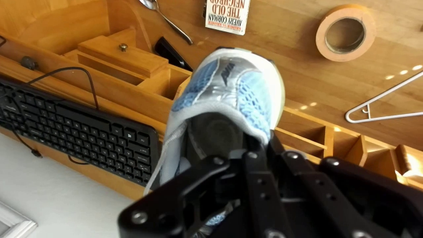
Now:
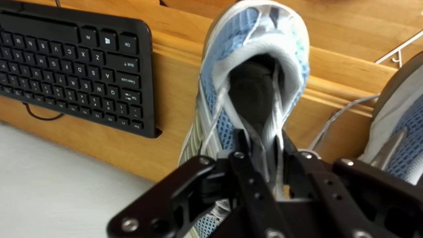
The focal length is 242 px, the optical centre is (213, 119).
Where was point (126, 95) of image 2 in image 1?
[140, 166]
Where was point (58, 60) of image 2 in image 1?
[95, 138]
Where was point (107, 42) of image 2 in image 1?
[129, 136]
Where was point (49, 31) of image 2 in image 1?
[90, 121]
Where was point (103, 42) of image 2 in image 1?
[126, 135]
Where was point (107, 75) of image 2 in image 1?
[128, 153]
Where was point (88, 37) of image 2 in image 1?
[116, 131]
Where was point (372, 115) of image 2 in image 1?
hidden
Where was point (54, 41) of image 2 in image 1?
[93, 127]
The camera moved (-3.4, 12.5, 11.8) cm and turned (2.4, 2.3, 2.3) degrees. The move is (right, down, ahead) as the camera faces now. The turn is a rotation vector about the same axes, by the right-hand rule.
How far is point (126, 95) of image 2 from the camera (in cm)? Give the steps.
In image 1: (140, 166)
Lens distortion: small
Without the rotation = (140, 166) rotated by (-2.4, -2.3, -2.3) degrees = (131, 180)
Shift in y = 180 − 95 = 85 px
Pixels from centre = 180 − 119 = 61 px
Depth = (focal length × move down − pixels from centre × move ahead) ÷ shift = (242 × 12.5 − 61 × 11.8) ÷ 85 = (3025 − 719.8) ÷ 85 = 2305.2 ÷ 85 = 27.1 cm
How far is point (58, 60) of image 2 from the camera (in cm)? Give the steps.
In image 1: (95, 138)
Lens distortion: small
Without the rotation = (95, 138) rotated by (-2.4, -2.3, -2.3) degrees = (83, 154)
Shift in y = 154 − 60 = 94 px
Pixels from centre = 154 − 119 = 35 px
Depth = (focal length × move down − pixels from centre × move ahead) ÷ shift = (242 × 12.5 − 35 × 11.8) ÷ 94 = (3025 − 413) ÷ 94 = 2612 ÷ 94 = 27.8 cm
